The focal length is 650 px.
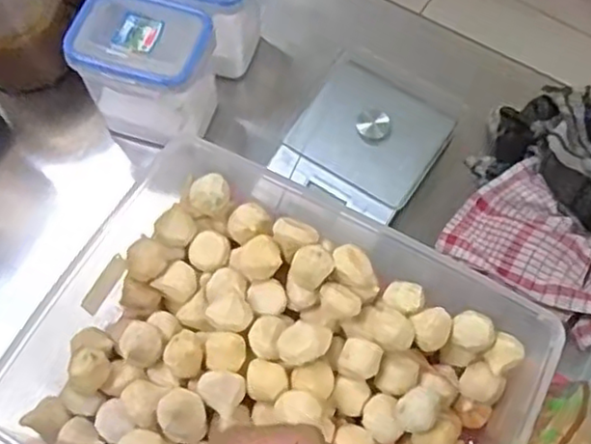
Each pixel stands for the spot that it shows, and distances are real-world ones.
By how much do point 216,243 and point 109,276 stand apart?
0.306 ft

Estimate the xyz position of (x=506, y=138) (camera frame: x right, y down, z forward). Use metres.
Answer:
(0.220, -0.084, 0.679)

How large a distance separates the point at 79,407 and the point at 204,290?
0.449 feet

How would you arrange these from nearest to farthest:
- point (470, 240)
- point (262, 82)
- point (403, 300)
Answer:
1. point (403, 300)
2. point (470, 240)
3. point (262, 82)

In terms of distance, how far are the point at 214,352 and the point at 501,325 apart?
23.7 cm

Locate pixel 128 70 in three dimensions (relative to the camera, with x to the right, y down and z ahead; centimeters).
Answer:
(-15.2, -13.6, 62.1)

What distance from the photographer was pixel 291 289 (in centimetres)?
53.8

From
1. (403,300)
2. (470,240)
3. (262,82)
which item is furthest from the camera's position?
(262,82)

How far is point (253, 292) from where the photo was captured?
550mm

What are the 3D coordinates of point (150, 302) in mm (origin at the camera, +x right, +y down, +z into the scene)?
(-125, 72, 564)

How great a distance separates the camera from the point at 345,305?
51.5cm

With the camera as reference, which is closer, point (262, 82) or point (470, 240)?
point (470, 240)

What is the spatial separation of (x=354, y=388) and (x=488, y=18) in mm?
1520

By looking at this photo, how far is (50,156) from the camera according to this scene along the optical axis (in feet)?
2.610

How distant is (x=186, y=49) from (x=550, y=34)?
57.37 inches

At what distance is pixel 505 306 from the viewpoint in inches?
20.40

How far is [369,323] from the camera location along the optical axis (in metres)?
0.520

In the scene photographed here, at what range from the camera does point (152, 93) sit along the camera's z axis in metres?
0.617

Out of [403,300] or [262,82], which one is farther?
[262,82]

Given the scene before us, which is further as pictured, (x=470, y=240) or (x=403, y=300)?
(x=470, y=240)

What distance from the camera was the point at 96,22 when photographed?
2.058 feet

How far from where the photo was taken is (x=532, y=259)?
610 mm

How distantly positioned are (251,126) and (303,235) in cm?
28.4
